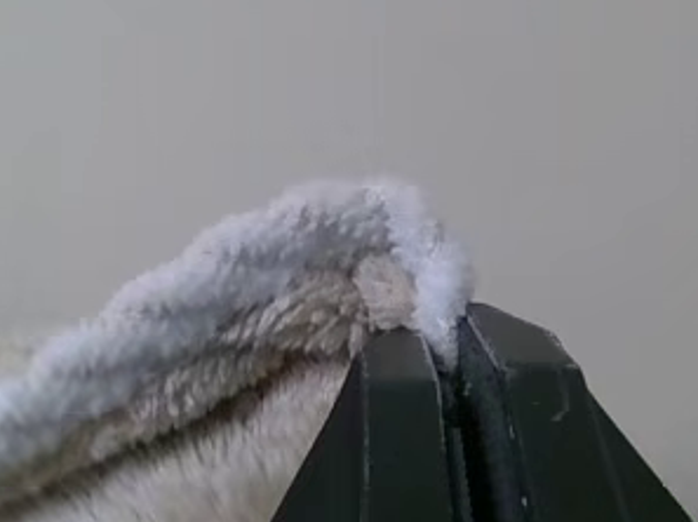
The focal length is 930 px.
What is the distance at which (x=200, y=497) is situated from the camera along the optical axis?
0.322 ft

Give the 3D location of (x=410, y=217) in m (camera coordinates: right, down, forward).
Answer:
(0.006, -0.005, 0.097)

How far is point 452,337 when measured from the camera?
91 mm

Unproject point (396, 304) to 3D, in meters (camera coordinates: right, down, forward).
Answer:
(0.005, 0.004, 0.095)

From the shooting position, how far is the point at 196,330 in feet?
0.312

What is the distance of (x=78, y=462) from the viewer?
9.6 cm

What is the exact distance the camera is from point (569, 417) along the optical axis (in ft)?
0.242

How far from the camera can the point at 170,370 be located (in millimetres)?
95

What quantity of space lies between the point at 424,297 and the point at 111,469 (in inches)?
1.48

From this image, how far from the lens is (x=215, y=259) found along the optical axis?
97mm

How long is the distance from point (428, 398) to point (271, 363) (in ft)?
0.086

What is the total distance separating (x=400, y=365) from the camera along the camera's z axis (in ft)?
0.275

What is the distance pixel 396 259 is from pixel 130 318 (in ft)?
0.091

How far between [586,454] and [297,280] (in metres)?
0.038

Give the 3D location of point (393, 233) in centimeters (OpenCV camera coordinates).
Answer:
(0.5, -0.3, 9.7)

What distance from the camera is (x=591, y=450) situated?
0.071m
